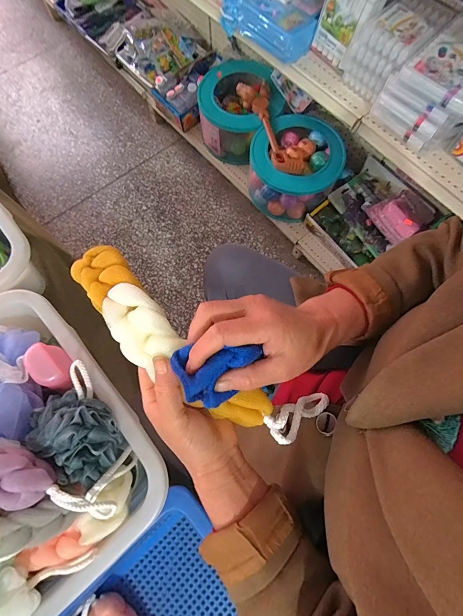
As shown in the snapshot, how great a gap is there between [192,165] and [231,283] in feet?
3.055

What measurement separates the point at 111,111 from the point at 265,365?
1.610m

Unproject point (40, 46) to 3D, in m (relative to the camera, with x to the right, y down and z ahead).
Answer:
(-0.953, -1.310, 1.587)

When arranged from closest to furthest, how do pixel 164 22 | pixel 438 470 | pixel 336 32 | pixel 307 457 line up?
1. pixel 438 470
2. pixel 307 457
3. pixel 336 32
4. pixel 164 22

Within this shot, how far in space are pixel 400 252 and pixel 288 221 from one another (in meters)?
0.778

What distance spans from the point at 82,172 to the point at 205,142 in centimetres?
55.7

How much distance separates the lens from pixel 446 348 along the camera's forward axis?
0.705ft

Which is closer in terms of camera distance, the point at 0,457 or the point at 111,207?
the point at 0,457

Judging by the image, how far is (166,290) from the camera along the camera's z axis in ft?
3.811

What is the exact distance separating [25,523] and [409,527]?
0.386m

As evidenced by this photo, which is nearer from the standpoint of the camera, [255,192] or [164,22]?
[255,192]

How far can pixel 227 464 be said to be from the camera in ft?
0.975

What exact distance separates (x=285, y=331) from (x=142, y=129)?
57.60 inches

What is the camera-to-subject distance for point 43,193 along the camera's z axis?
1.302 m

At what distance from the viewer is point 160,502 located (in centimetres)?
40.8

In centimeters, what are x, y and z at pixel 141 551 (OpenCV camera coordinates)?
(-14.7, 39.9, 51.2)

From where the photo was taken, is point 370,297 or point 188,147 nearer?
point 370,297

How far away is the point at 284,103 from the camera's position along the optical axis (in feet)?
3.442

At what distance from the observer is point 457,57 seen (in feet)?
1.804

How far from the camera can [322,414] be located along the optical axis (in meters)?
0.331

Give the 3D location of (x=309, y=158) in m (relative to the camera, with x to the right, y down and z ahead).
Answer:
(0.244, -0.468, 0.989)

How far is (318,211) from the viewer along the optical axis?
1029 mm

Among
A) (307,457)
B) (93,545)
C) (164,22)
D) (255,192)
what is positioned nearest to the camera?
(307,457)
